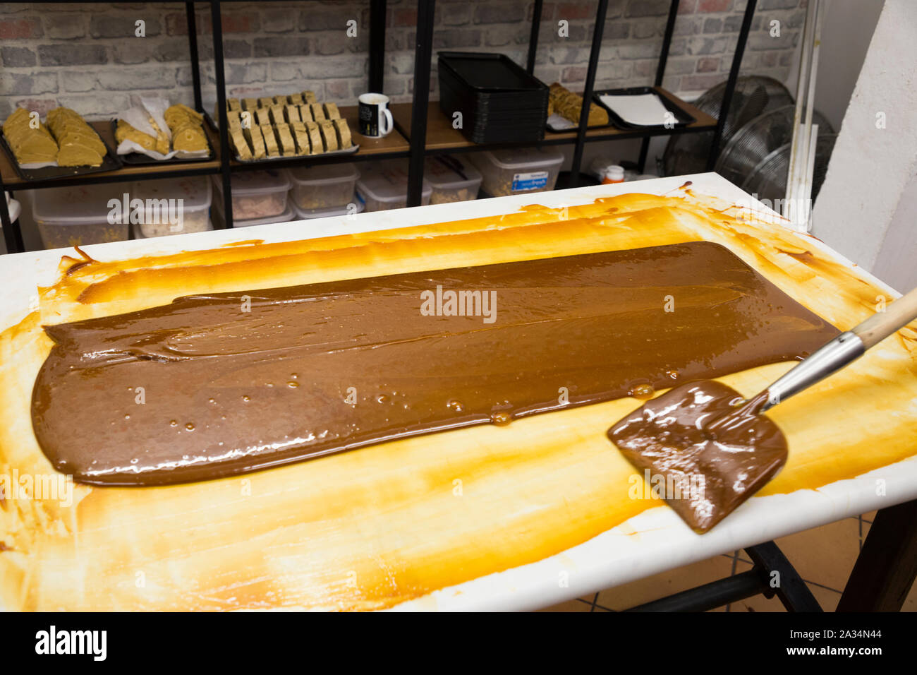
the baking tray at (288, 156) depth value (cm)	282
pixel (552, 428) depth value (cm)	192
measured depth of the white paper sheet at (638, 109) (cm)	332
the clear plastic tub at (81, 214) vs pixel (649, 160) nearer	clear plastic tub at (81, 214)
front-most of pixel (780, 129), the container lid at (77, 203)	container lid at (77, 203)
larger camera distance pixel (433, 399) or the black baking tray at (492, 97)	black baking tray at (492, 97)
